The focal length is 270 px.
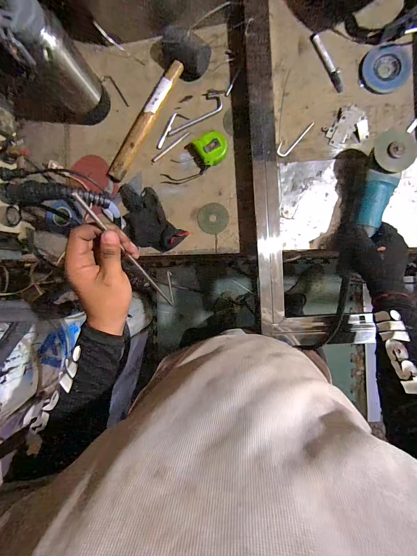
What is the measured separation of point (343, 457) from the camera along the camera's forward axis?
0.636 ft

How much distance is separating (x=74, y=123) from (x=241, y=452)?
0.692m

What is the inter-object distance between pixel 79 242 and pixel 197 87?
483mm

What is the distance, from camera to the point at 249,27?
1.717ft

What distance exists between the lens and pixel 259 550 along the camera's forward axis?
14.3cm

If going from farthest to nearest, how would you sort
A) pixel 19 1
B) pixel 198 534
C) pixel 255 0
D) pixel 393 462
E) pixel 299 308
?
pixel 299 308 → pixel 255 0 → pixel 19 1 → pixel 393 462 → pixel 198 534

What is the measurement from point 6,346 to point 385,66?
0.914 m

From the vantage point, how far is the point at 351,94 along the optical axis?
56.4 cm

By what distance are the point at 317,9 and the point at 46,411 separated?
0.859m

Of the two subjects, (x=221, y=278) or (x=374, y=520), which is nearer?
(x=374, y=520)

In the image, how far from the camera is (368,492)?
0.570 ft

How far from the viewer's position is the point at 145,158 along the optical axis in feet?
2.009

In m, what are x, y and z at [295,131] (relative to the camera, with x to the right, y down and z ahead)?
(0.186, -0.315, 0.584)

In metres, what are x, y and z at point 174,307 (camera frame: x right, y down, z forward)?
(-0.176, 0.152, 1.402)

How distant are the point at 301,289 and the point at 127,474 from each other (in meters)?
1.224

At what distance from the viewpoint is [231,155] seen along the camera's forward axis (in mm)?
595

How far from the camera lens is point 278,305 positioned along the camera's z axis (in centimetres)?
58.3

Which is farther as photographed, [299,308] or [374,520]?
[299,308]

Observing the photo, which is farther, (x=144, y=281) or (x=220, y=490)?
(x=144, y=281)

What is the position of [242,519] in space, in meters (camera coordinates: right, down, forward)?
(0.020, 0.139, 0.156)

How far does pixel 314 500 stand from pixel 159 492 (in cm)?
9.6

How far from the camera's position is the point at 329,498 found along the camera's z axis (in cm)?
16.7

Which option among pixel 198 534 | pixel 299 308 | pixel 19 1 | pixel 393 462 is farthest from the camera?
pixel 299 308
